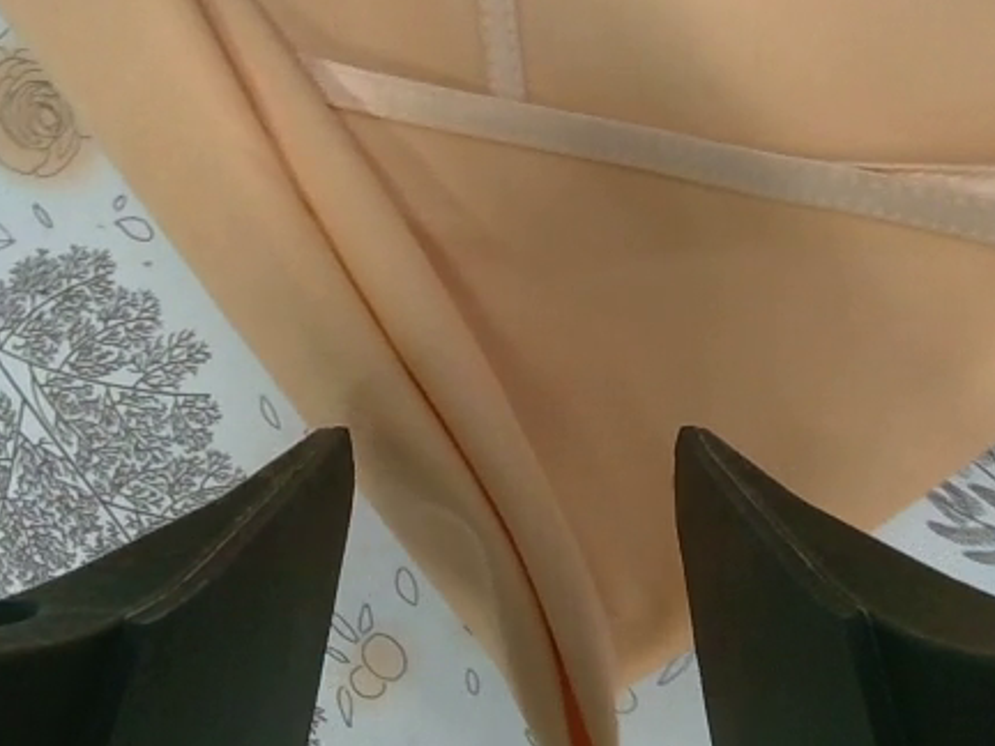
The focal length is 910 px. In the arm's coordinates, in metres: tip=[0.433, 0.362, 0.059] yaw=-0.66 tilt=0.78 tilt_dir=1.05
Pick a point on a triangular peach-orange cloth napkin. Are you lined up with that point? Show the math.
Triangular peach-orange cloth napkin: pixel (798, 113)
Going straight down, the gripper lands at: (523, 430)
Gap right in the picture ≈ 0.050 m
Gap up in the picture ≈ 0.058 m
Picture right, in the arm's axes = (cos(yaw), sin(yaw)) = (cos(-0.66), sin(-0.66)) = (0.790, -0.613)
Picture up, in the arm's axes = (-sin(yaw), cos(yaw)) = (0.613, 0.790)
Move = gap right × picture right + gap up × picture up = 0.050 × (0.790, -0.613) + 0.058 × (0.613, 0.790) = (0.075, 0.015) m
Target = tip + move = (0.433, 0.362) + (0.075, 0.015) = (0.508, 0.377) m
Length of the move = √(0.075² + 0.015²) = 0.076 m
Lined up (within 0.02 m)? 0.076 ≥ 0.02, so no
